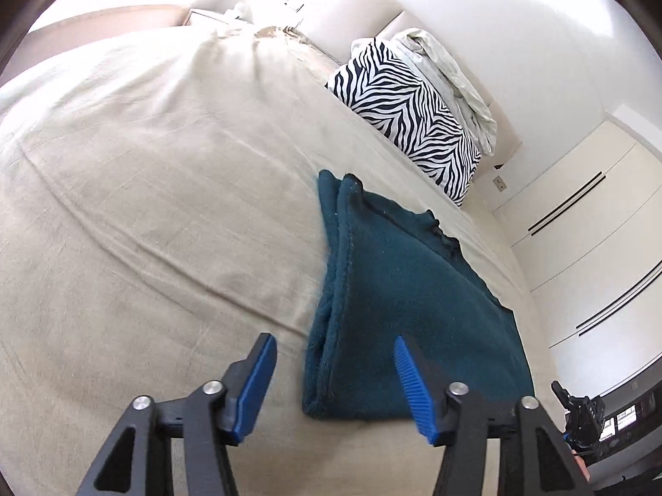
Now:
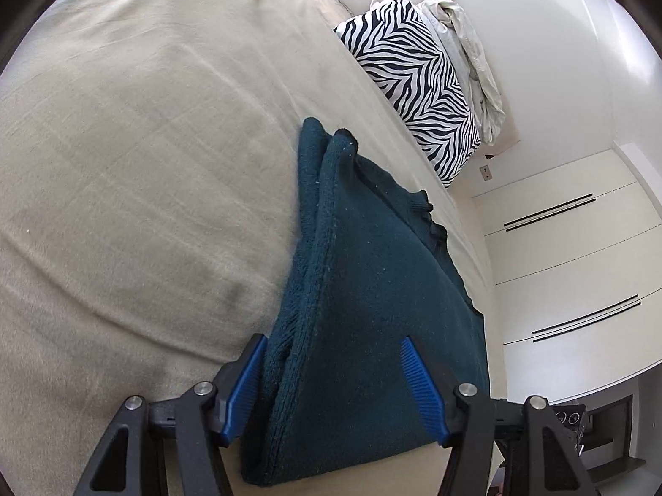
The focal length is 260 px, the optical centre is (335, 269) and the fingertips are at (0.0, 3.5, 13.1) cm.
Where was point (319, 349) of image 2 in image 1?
[350, 324]
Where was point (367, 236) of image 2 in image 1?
[380, 247]
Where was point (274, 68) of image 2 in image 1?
[288, 136]
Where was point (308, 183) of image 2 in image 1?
[329, 215]
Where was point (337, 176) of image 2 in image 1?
[350, 208]
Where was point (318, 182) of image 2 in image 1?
[336, 214]
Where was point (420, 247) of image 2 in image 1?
[429, 253]
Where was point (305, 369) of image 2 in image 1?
[340, 340]
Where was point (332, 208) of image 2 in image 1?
[348, 229]
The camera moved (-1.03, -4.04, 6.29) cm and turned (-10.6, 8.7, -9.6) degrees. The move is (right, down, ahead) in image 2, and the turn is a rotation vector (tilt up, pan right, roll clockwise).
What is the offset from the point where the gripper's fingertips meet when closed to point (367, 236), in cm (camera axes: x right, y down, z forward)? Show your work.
In image 1: (380, 247)
Lens distortion: small
Corrected for the turn = (380, 247) rotated by (10.6, -8.7, 9.6) degrees = (348, 203)
Parallax in y = 203 − 236 = -33 px
Pixels from centre = 203 − 269 = -66 px
Depth = (focal length × move down − pixels from centre × move ahead) ÷ parallax = (260 × (-4.04) − (-66) × 6.29) ÷ (-33) = (-1050.4 − (-415.14)) ÷ (-33) = -635.26 ÷ (-33) = 19.3 cm
Right of the camera = (x − centre x) × depth ÷ focal length = (367 − 335) × 19.3 ÷ 260 = 2.4 cm
Down from the camera = (y − centre y) × depth ÷ focal length = (236 − 269) × 19.3 ÷ 260 = -2.4 cm
Offset = (right, down, depth) − fingertips = (2.4, -2.4, 19.3) − (0.0, 3.5, 13.1) = (2.4, -5.9, 6.2) cm
Between the fingers? no
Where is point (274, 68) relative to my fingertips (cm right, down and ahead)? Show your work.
In image 1: (288, 136)
Lens distortion: too large to triangulate
Estimated depth ≈ 17.9 cm
Right of the camera ≈ -5.5 cm
Down from the camera ≈ -18.4 cm
Offset = (right, down, depth) − fingertips = (-5.5, -18.4, 17.9) − (0.0, 3.5, 13.1) = (-5.5, -21.9, 4.8) cm
Between the fingers? no
